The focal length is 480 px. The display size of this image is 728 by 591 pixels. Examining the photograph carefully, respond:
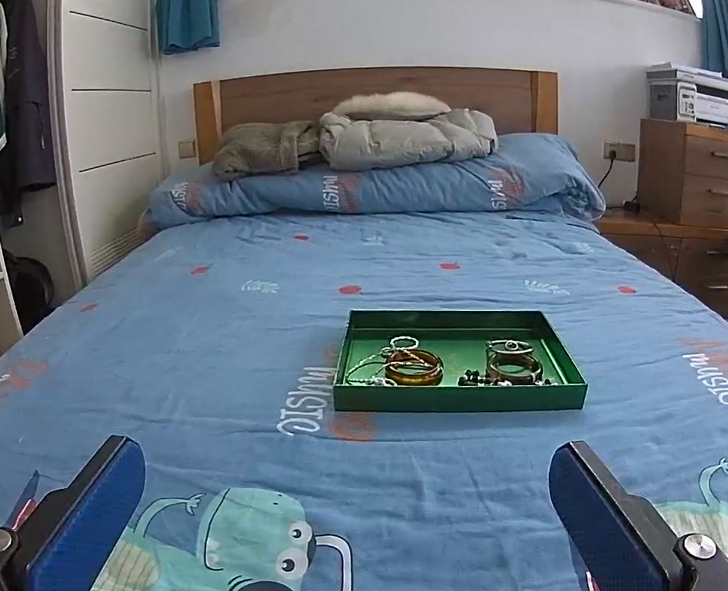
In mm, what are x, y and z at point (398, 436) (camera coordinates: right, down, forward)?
(37, 151, 494)

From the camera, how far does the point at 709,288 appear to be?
66.97 inches

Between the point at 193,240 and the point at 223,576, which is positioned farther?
the point at 193,240

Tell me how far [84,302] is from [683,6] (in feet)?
8.836

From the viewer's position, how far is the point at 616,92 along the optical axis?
5.997 feet

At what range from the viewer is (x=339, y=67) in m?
1.867

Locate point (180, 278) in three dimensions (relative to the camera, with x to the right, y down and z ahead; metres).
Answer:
(-0.410, -0.040, 1.015)

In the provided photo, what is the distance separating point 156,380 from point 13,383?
0.274 meters

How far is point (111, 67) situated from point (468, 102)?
146.6cm

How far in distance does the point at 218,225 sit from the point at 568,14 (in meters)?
1.745

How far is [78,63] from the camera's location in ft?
4.338

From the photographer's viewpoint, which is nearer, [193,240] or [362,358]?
[362,358]

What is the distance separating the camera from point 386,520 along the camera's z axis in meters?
0.390

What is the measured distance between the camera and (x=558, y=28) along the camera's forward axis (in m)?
1.745

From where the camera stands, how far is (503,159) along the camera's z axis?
1553 mm

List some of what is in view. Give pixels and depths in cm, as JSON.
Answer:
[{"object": "green tray", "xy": [457, 397], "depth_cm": 52.4}]

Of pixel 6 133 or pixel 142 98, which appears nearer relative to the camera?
pixel 6 133

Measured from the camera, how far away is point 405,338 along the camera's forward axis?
2.305 ft
